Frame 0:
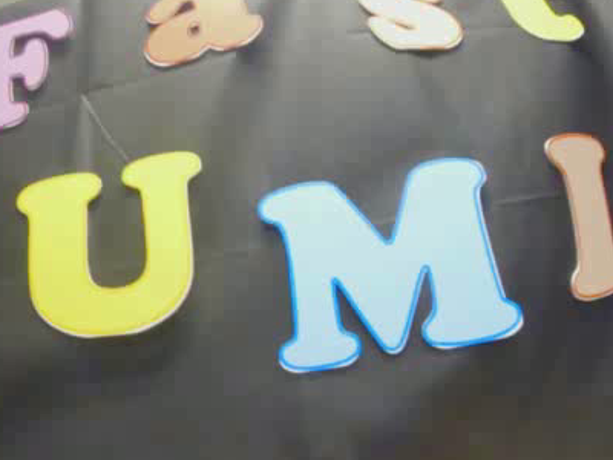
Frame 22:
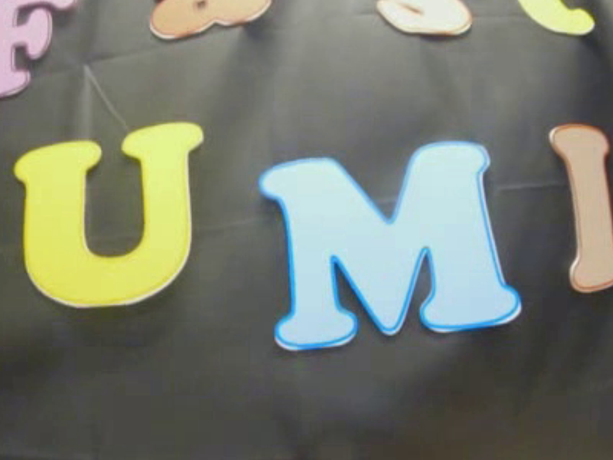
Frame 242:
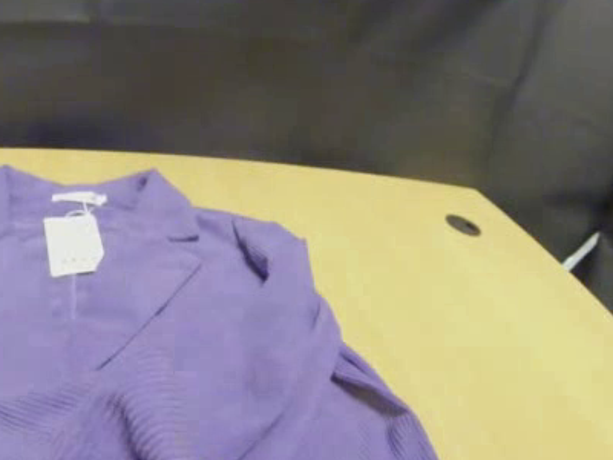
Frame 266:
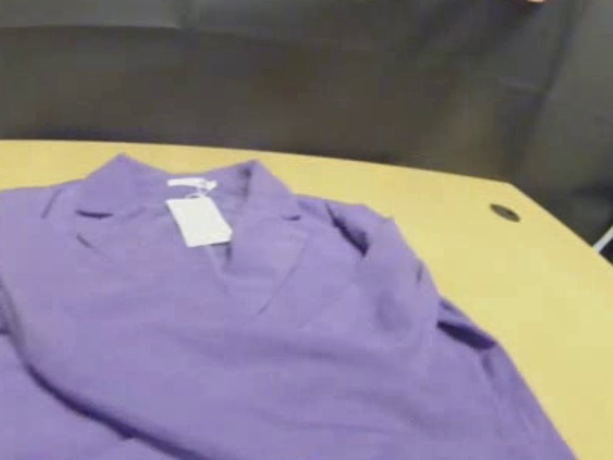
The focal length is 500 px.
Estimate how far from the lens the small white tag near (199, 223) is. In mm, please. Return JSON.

{"answer_mm": 533}

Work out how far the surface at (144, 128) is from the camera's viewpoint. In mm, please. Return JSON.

{"answer_mm": 764}

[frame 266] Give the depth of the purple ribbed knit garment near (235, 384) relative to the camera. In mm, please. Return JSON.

{"answer_mm": 297}

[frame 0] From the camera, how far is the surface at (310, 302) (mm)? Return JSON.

{"answer_mm": 772}

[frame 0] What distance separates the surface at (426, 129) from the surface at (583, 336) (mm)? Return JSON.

{"answer_mm": 508}

